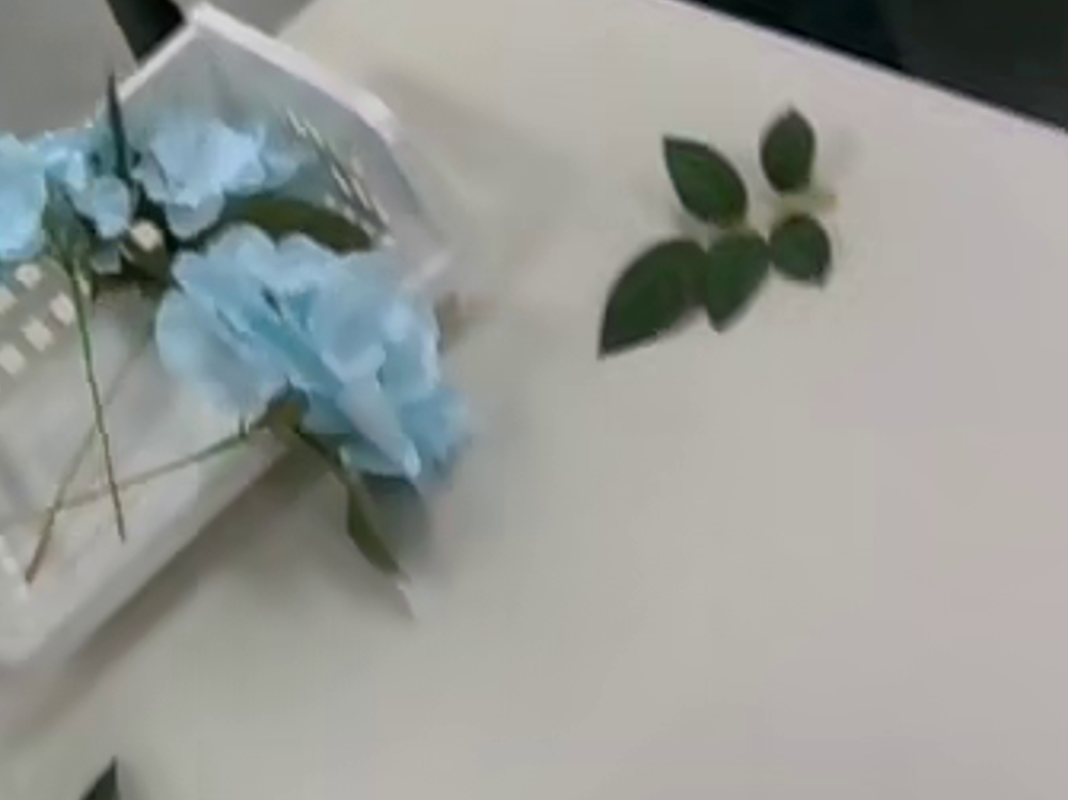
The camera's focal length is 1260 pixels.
What is the maximum extent of the blue flowers? (Unit: inches) Roughly is fine.
Answer:
6 inches
I'm about to grab the blue flowers. How wide is it? (Unit: inches) Roughly is fine.
Answer:
3 inches
What is the depth value of the blue flowers? (Unit: inches) Roughly is fine.
Answer:
24 inches
